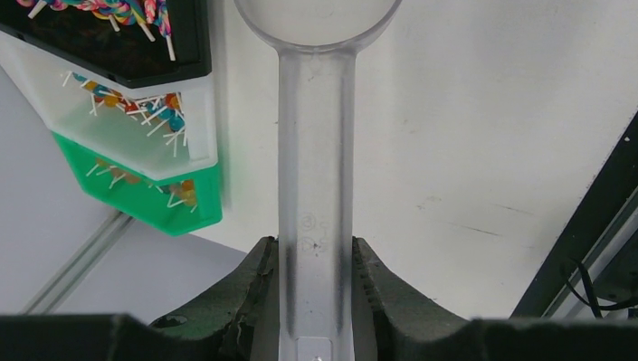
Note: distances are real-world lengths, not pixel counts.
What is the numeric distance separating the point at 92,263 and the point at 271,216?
422mm

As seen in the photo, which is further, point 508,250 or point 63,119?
point 63,119

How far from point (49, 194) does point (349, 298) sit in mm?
688

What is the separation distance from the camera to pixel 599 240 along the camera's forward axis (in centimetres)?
33.8

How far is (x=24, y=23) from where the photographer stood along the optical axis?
0.33 m

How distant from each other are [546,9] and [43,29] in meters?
0.38

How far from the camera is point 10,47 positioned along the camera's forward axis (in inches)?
13.86

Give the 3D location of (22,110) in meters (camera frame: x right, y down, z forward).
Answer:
(-0.436, -0.102, 0.578)

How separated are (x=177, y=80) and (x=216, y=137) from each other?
0.09 m

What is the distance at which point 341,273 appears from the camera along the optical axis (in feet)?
0.42

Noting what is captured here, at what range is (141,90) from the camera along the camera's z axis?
325mm

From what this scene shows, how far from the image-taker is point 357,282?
0.323 feet

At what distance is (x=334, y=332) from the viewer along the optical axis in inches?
4.95

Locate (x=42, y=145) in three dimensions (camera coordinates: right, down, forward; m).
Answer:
(-0.436, -0.055, 0.618)

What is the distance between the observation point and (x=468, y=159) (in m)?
0.33

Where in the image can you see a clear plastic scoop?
(317, 184)

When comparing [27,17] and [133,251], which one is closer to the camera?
[27,17]

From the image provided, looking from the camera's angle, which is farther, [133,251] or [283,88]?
[133,251]
